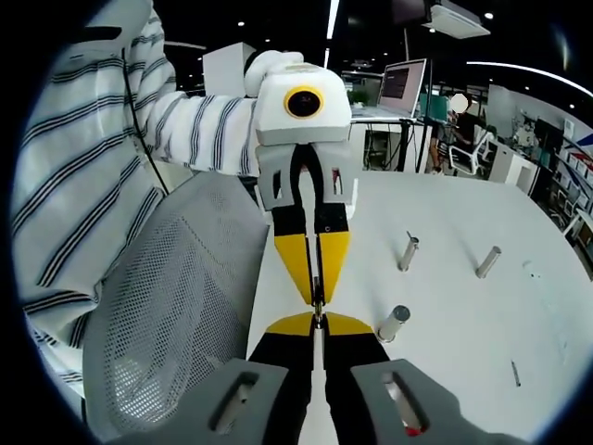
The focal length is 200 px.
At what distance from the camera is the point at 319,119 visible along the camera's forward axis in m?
0.129

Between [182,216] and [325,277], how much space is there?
229 millimetres

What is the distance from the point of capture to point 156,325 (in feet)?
0.487

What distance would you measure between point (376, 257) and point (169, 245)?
31.3cm

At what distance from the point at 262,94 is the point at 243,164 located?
130mm

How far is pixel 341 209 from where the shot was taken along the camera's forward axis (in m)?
0.136

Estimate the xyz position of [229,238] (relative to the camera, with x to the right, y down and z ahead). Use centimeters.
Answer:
(-13.2, 1.8, 30.9)

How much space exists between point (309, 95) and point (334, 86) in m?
0.018

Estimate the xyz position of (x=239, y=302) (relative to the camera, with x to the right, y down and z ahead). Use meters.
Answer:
(-0.108, 0.117, 0.278)

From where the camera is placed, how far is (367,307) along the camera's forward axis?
0.243m

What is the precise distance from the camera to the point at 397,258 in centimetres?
30.8

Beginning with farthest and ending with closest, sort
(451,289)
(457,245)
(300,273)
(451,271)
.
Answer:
(457,245) > (451,271) > (451,289) > (300,273)

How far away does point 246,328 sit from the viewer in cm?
26.4

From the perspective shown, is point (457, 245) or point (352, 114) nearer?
point (457, 245)

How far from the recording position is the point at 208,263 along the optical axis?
258 mm

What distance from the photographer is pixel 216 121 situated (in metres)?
0.205

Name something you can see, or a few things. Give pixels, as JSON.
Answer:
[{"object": "mesh office chair", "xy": [175, 315]}]

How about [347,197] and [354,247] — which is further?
[354,247]
